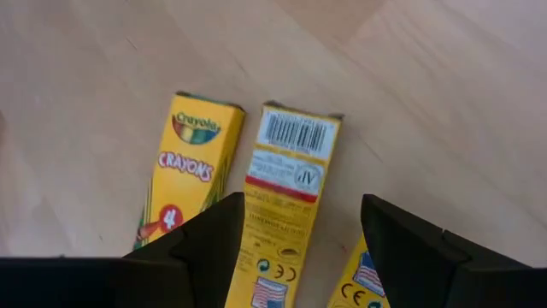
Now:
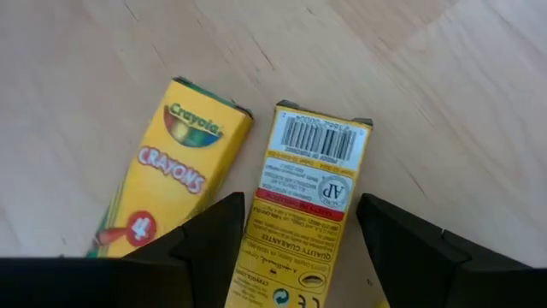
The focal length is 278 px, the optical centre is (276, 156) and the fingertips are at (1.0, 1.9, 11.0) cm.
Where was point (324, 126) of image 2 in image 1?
[300, 122]
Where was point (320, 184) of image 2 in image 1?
[296, 171]
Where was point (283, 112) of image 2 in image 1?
[267, 111]
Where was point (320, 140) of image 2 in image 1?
[297, 134]
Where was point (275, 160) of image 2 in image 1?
[260, 152]
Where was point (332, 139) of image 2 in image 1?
[306, 132]
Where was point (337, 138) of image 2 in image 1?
[310, 132]
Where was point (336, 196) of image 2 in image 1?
[309, 181]
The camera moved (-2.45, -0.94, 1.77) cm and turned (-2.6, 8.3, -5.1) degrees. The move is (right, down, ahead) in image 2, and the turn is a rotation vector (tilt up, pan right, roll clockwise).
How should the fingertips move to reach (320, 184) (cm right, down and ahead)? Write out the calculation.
Same point in image 1: (296, 171)
Lens distortion: small
Without the rotation = (296, 171) rotated by (2.6, -8.3, 5.1) degrees = (255, 158)
Disparity in x = 255 − 320 = -65 px
Pixels from centre = 255 − 276 = -21 px
Depth = (focal length × move right − pixels from centre × move ahead) ÷ disparity = (278 × (-2.45) − (-21) × 1.77) ÷ (-65) = (-681.1 − (-37.17)) ÷ (-65) = -643.93 ÷ (-65) = 9.9 cm
Right of the camera = (x − centre x) × depth ÷ focal length = (320 − 276) × 9.9 ÷ 278 = 1.6 cm
Down from the camera = (y − centre y) × depth ÷ focal length = (184 − 156) × 9.9 ÷ 278 = 1.0 cm
Offset = (right, down, depth) − fingertips = (1.6, 1.0, 9.9) − (1.0, 1.9, 11.0) = (0.6, -0.9, -1.1) cm
Between the fingers? maybe
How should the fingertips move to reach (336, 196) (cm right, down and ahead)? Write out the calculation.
Same point in image 1: (309, 181)
Lens distortion: small
Without the rotation = (309, 181) rotated by (2.6, -8.3, 5.1) degrees = (267, 169)
Disparity in x = 267 − 336 = -69 px
Pixels from centre = 267 − 276 = -9 px
Depth = (focal length × move right − pixels from centre × move ahead) ÷ disparity = (278 × (-2.45) − (-9) × 1.77) ÷ (-69) = (-681.1 − (-15.93)) ÷ (-69) = -665.17 ÷ (-69) = 9.6 cm
Right of the camera = (x − centre x) × depth ÷ focal length = (336 − 276) × 9.6 ÷ 278 = 2.1 cm
Down from the camera = (y − centre y) × depth ÷ focal length = (196 − 156) × 9.6 ÷ 278 = 1.4 cm
Offset = (right, down, depth) − fingertips = (2.1, 1.4, 9.6) − (1.0, 1.9, 11.0) = (1.1, -0.5, -1.4) cm
Between the fingers? yes
